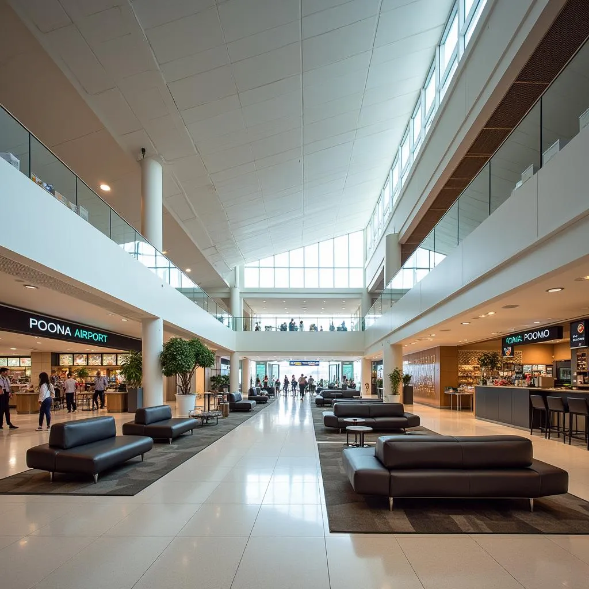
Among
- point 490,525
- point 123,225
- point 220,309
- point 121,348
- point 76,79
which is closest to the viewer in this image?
point 490,525

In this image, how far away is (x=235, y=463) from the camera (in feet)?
23.8

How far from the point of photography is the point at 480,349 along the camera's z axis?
19578mm

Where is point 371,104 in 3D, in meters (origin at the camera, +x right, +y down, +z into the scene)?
(2.31, -5.68, 13.59)

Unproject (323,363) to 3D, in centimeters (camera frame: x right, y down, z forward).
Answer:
(288, 681, 4503)

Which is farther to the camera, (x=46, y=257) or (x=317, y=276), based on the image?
(x=317, y=276)

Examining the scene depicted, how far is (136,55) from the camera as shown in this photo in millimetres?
8023

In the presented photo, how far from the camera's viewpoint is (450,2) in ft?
36.1

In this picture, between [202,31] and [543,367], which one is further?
[543,367]

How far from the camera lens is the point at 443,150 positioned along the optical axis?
1138cm

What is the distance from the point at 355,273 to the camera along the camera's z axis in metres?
30.9

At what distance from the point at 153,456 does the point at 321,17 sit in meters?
8.74

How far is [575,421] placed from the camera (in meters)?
10.5

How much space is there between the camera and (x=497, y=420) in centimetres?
1303

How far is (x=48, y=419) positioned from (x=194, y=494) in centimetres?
770

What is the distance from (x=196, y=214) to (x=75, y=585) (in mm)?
13855

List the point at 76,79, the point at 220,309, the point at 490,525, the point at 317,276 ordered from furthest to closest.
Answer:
1. the point at 317,276
2. the point at 220,309
3. the point at 76,79
4. the point at 490,525

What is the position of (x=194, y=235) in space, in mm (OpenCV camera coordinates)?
(-3972, -2347, 18094)

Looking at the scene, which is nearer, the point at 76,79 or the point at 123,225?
the point at 76,79

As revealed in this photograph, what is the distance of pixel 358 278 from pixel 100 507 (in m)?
26.9

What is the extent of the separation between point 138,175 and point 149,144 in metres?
1.30

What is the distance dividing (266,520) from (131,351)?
53.1ft

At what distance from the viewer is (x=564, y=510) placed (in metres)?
4.75
